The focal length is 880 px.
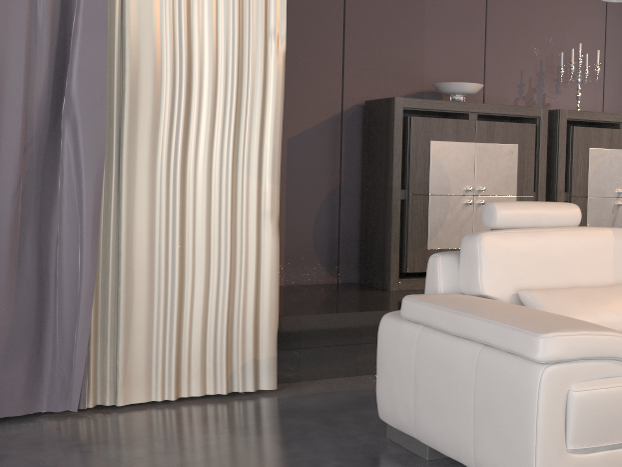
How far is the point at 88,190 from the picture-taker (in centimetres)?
330

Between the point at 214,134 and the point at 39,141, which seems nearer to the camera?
the point at 39,141

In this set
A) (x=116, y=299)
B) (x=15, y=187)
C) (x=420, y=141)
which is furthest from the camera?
(x=420, y=141)

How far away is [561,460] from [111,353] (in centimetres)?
186

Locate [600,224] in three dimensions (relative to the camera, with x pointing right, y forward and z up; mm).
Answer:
(1830, 5475, 56)

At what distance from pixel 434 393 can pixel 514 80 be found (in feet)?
10.9

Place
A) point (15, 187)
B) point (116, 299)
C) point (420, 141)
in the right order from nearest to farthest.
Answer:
point (15, 187), point (116, 299), point (420, 141)

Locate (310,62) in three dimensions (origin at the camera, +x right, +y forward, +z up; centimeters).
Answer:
(0, 504, 98)

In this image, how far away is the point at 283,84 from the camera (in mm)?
3765

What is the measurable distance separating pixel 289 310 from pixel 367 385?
517 mm

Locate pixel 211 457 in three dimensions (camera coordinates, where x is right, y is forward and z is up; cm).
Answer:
(-33, 297, -74)

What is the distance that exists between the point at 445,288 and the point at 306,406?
0.85 metres

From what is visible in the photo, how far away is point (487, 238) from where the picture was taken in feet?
10.1

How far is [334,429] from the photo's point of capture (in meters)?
3.30

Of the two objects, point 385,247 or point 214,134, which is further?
point 385,247

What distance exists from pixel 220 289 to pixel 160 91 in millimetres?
839

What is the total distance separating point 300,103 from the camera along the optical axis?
504 centimetres

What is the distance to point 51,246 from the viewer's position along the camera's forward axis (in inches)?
134

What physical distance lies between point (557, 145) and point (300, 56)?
5.49ft

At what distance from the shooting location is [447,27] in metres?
5.40

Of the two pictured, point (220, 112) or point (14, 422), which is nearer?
point (14, 422)

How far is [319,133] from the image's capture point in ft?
16.7

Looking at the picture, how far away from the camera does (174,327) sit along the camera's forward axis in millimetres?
3618
